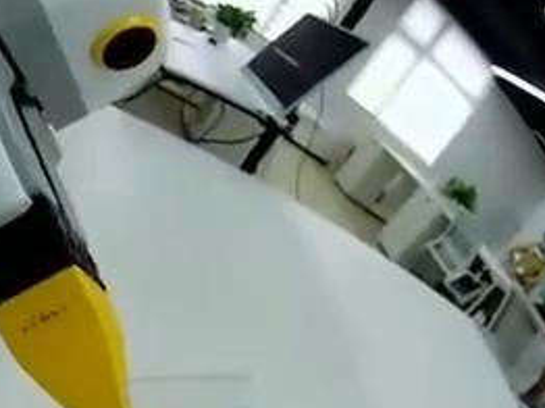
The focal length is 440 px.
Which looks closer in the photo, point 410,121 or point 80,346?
point 80,346

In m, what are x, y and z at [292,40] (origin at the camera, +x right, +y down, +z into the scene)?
(0.064, -0.398, 1.024)

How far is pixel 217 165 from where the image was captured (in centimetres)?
76.8

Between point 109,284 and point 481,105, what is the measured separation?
5.78m

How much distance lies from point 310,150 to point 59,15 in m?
5.00

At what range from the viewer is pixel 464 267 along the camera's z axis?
3.27 meters

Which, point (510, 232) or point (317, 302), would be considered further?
point (510, 232)

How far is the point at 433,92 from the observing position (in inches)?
197.93

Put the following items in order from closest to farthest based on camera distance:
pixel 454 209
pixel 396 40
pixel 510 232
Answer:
pixel 454 209 → pixel 396 40 → pixel 510 232

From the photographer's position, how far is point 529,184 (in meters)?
5.58

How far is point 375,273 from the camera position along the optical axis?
85.6 cm

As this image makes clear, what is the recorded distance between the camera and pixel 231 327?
1.363 feet

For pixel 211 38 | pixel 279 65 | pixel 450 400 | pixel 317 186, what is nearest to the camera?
pixel 450 400

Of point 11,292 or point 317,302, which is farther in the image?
point 317,302

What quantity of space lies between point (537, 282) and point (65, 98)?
4382 millimetres

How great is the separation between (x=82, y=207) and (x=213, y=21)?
3.01 m

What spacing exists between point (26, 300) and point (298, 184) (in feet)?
12.60

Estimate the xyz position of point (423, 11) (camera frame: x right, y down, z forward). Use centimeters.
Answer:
(185.3, -230.7, 464.3)

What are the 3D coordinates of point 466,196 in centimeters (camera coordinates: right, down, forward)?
(192.1, -16.0, 405.3)

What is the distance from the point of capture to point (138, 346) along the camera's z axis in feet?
1.04

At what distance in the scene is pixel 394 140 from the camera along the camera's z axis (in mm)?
5161

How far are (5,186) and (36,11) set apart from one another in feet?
0.22

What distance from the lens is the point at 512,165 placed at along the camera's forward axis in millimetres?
5480
